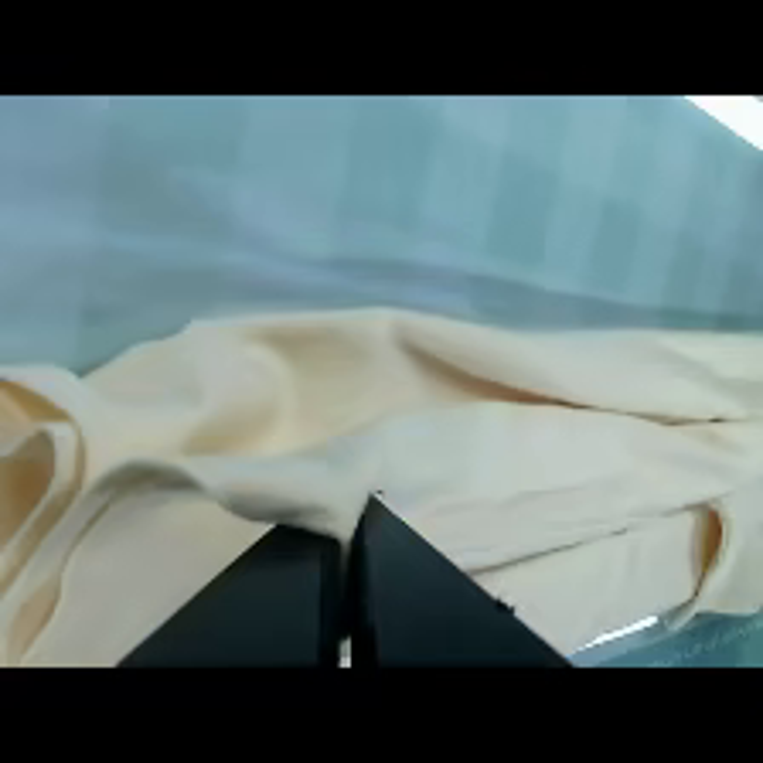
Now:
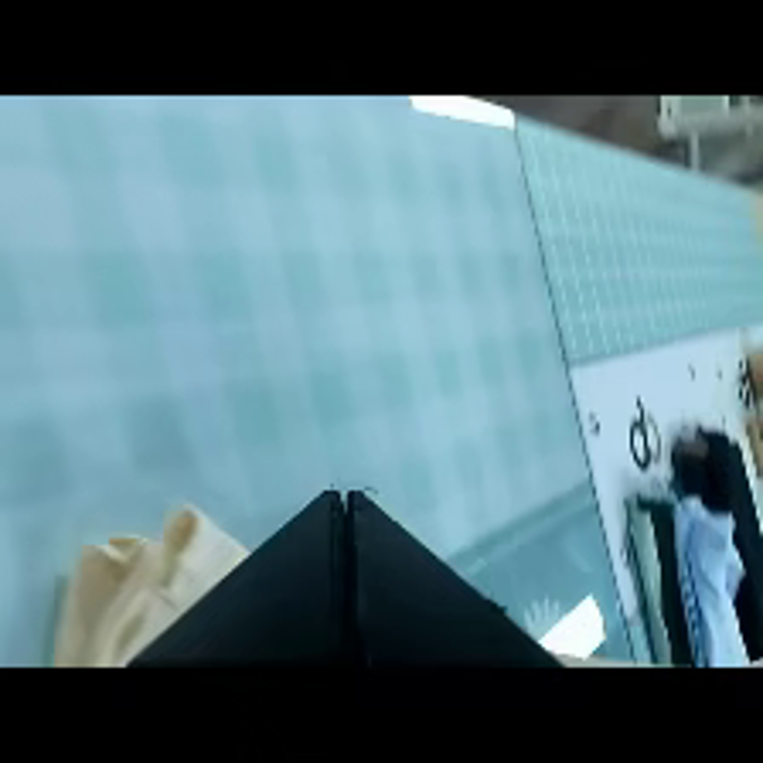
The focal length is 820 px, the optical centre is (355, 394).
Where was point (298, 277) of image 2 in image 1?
out of view
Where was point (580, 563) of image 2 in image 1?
out of view
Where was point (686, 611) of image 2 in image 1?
out of view
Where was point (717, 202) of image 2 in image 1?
out of view
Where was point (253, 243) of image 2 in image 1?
out of view
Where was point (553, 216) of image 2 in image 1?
out of view
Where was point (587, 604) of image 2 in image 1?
out of view
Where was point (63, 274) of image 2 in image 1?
[667, 247]
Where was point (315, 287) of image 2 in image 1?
out of view
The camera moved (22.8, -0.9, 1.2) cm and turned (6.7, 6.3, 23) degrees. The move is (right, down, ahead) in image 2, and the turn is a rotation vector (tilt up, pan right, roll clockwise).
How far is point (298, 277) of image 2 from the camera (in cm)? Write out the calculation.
Same point in image 1: out of view, so can't triangulate
Depth by eye ≈ 55.8 cm
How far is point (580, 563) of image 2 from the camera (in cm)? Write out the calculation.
Same point in image 1: out of view, so can't triangulate
Depth by eye ≈ 82.5 cm
